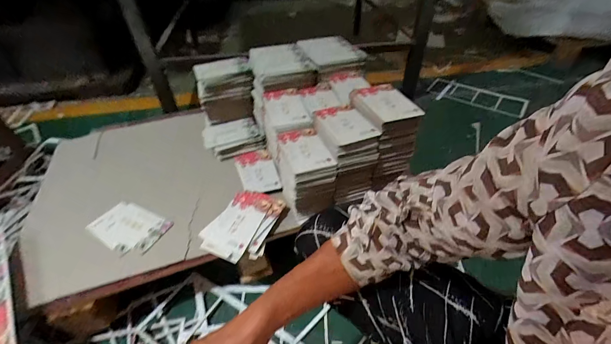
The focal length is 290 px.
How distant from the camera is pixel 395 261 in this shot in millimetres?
338

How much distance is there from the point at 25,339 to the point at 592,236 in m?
0.875

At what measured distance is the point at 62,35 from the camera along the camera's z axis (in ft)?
3.877

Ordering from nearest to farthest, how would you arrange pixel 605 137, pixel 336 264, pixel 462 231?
pixel 605 137 < pixel 462 231 < pixel 336 264

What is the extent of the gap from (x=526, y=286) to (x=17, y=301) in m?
0.777

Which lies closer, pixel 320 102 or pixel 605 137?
pixel 605 137

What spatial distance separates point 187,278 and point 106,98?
1157 millimetres

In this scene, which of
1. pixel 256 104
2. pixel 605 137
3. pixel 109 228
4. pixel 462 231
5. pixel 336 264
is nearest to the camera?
pixel 605 137

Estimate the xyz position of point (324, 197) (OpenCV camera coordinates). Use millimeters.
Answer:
(40, 53, 611)

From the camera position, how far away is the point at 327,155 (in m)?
0.594

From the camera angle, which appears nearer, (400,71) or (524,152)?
(524,152)

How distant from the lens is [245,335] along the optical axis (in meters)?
0.309

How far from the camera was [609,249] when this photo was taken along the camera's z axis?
0.192 metres

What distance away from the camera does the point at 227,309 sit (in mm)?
657

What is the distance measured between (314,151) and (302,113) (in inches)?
4.89

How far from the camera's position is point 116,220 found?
0.662 m

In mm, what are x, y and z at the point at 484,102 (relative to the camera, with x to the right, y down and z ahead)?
(797, -308, 1308)

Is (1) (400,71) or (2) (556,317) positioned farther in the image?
(1) (400,71)

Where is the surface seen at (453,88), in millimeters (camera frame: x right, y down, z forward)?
(692, -391, 1372)

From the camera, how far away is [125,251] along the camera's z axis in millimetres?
606

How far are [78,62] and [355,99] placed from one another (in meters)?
1.294

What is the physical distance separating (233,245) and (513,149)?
0.497m

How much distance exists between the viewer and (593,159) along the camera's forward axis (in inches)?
7.06
